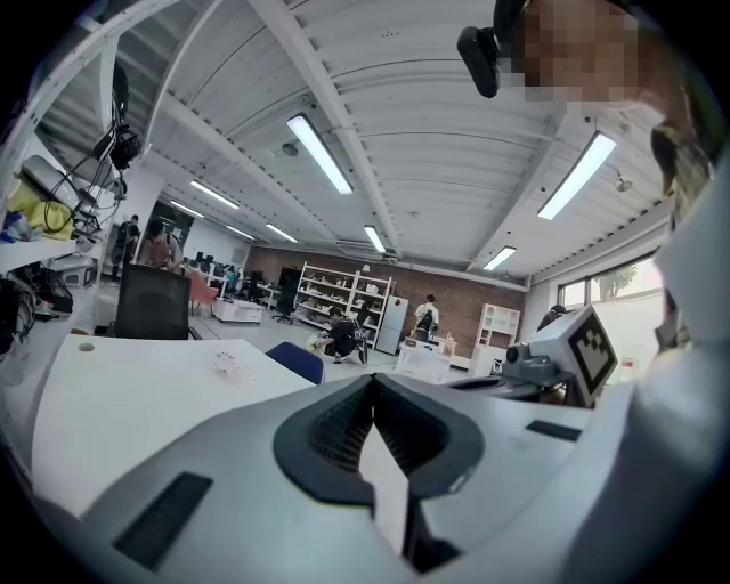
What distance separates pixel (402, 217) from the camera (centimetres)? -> 316.8 cm
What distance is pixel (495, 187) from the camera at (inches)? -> 67.0 in
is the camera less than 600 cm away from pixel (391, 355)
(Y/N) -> Y
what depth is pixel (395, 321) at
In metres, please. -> 4.491 m
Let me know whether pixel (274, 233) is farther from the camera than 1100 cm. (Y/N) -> N
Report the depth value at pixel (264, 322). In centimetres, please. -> 400.8 cm
